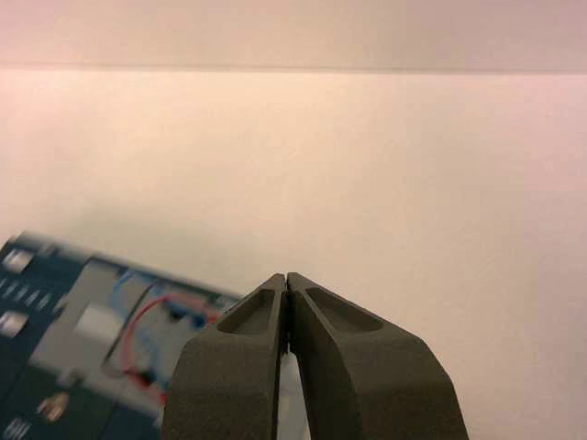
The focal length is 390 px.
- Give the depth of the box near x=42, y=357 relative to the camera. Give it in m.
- The box near x=42, y=357 sits about 0.322 metres away.
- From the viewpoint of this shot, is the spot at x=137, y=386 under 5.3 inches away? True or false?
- False
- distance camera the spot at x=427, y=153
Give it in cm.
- That's 50.0 centimetres.
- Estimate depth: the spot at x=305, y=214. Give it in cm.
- 47.3 centimetres.
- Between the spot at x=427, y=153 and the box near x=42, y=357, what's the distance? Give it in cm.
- Best guess: 47.1 centimetres.
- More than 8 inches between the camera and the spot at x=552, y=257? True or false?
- True
